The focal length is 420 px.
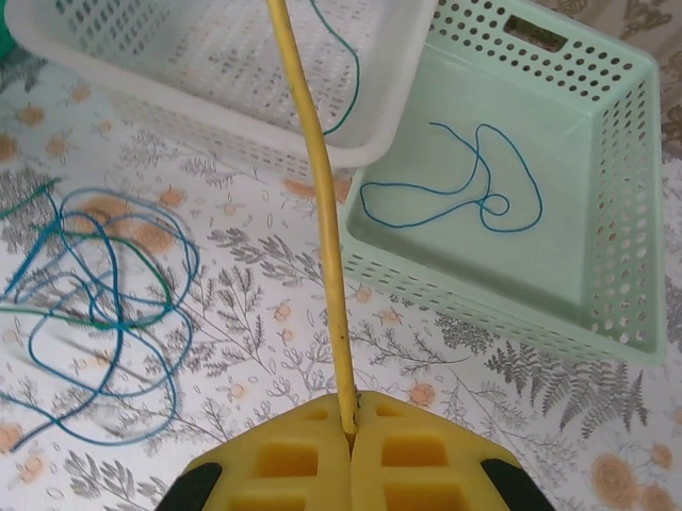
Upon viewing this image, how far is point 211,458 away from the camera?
0.065 metres

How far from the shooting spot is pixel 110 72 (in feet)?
0.845

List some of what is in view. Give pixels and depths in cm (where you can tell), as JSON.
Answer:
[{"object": "mint basket", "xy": [618, 212], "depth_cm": 38.9}, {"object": "yellow cable", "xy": [321, 212]}]

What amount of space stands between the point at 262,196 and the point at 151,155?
101 millimetres

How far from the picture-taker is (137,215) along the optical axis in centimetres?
33.6

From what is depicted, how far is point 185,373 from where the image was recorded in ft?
0.985

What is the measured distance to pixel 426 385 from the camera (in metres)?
0.334

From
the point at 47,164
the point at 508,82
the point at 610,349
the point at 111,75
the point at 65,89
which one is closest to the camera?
the point at 111,75

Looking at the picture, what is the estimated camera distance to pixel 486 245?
1.292ft

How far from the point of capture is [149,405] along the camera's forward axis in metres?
0.288

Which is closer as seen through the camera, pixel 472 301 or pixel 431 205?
pixel 472 301

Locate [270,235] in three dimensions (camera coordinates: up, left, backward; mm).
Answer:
(16, 63, -354)

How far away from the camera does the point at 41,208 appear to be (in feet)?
1.055

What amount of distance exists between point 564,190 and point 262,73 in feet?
1.103

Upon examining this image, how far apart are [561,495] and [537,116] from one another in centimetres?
38.2

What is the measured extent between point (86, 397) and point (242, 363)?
10.5cm

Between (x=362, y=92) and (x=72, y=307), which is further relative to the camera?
(x=362, y=92)

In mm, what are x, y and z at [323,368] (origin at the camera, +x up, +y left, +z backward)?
(-88, 16, -322)
